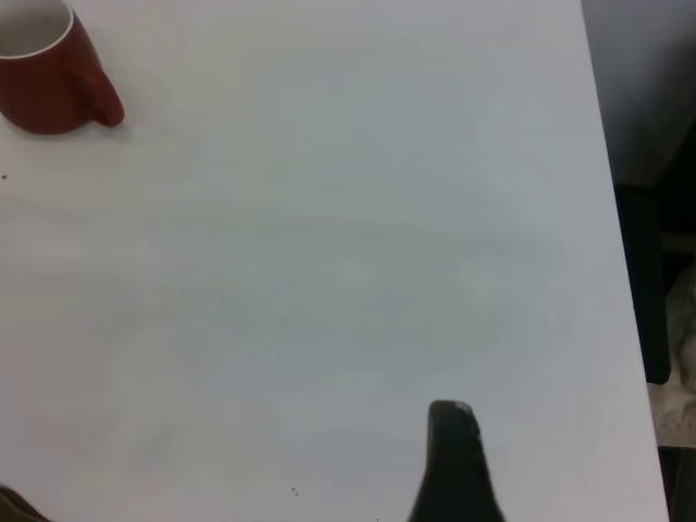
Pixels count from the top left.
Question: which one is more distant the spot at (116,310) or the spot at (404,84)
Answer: The spot at (404,84).

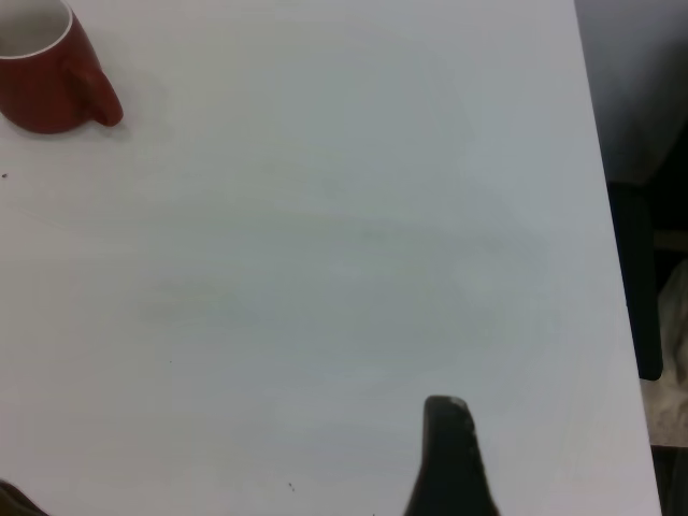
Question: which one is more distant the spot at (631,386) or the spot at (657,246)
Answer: The spot at (657,246).

